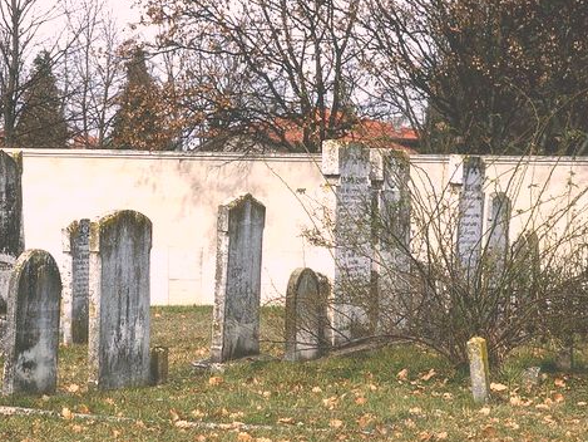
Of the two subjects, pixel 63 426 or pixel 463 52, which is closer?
pixel 63 426

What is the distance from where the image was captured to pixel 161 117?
26.4 metres

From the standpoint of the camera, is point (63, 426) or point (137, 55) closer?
point (63, 426)

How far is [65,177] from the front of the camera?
22.1m

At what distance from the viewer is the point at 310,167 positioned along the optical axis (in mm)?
21847

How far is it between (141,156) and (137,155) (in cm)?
8

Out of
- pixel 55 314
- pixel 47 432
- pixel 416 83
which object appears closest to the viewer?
pixel 47 432

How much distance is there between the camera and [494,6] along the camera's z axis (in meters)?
23.7

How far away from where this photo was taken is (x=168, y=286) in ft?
71.7

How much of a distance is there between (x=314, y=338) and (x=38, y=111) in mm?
26363

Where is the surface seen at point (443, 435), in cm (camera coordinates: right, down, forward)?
(105, 150, 851)

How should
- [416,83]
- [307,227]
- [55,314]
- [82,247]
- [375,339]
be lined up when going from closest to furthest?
[55,314], [375,339], [82,247], [307,227], [416,83]

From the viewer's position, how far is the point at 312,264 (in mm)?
21558

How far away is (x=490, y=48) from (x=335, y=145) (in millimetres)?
11384

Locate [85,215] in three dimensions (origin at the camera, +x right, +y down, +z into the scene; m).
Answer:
(-3.86, -0.10, 22.29)

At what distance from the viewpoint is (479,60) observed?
23533mm

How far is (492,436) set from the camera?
334 inches

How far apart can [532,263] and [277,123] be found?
1534 centimetres

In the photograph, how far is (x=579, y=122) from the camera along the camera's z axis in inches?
975

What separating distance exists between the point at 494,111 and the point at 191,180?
6.76 metres

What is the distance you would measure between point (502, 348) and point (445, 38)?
14.6 meters

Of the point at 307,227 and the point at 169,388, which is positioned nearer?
the point at 169,388

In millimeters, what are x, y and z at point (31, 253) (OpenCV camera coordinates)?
(-2269, 277, 10407)
